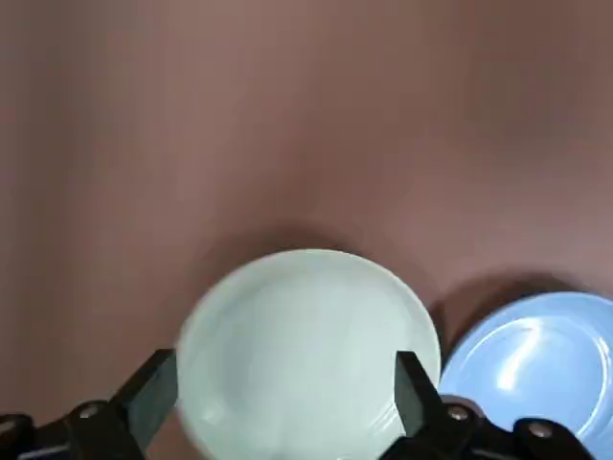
Is the blue plate at pixel (537,355) higher or lower than the gripper's aim point in the wrist camera, and by what distance? down 7.4 centimetres
Is the green plate at pixel (306,345) positioned less than 8 centimetres from the arm's fingertips? no
Along the line the hand is pointing, how far ahead of the fingertips does the blue plate at pixel (537,355) lie? 16.0 centimetres
How far left or right of the fingertips is the blue plate at pixel (537,355)? right 20.6 centimetres
